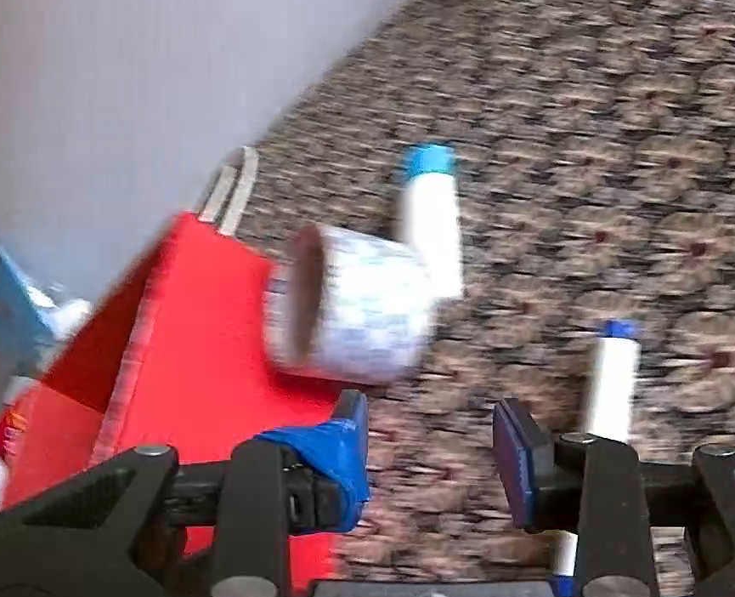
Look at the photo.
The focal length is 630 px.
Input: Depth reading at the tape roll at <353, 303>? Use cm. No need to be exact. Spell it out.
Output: thirty centimetres
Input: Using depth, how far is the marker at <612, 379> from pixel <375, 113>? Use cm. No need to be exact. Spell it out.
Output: thirty-eight centimetres
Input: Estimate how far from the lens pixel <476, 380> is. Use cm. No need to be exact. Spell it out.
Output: twenty-nine centimetres
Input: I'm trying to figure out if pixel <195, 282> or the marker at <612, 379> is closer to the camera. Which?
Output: the marker at <612, 379>
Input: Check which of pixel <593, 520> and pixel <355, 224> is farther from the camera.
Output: pixel <355, 224>
